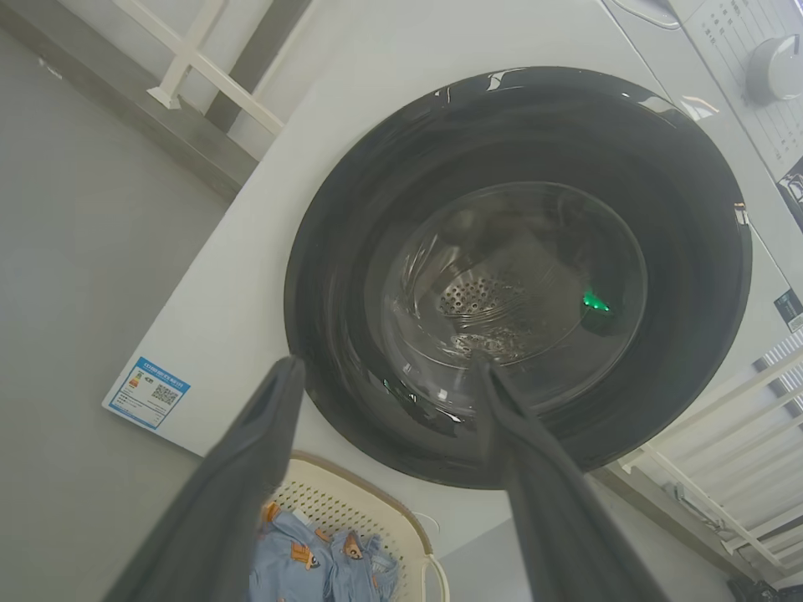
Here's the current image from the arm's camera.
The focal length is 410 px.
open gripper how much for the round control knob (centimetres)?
About 4.6 cm, judging by the image.
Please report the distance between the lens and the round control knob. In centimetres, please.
Roughly 32.4 cm from the viewpoint.
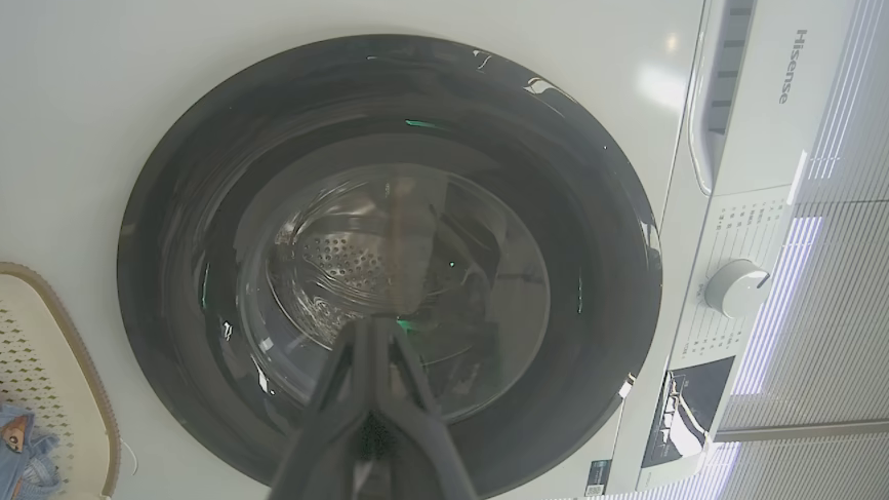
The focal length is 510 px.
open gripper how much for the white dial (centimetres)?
About 4.9 cm, judging by the image.
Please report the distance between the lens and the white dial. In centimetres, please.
Roughly 43.3 cm from the viewpoint.
